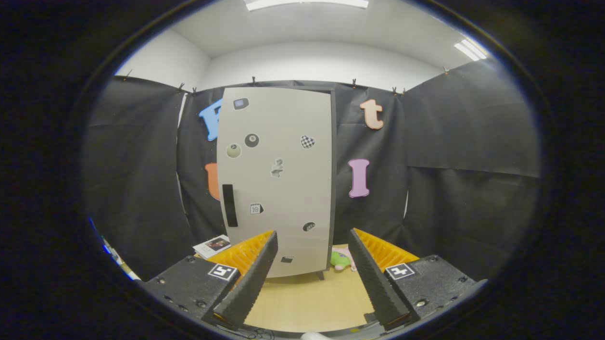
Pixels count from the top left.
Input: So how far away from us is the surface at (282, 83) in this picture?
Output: 94.2 cm.
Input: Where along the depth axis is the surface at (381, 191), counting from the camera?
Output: 100.7 cm.
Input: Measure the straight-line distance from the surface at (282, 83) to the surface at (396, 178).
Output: 114.5 cm.
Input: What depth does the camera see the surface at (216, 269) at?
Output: 6.6 cm.
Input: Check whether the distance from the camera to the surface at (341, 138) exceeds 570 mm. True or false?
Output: True.
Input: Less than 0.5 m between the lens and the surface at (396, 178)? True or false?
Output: False.
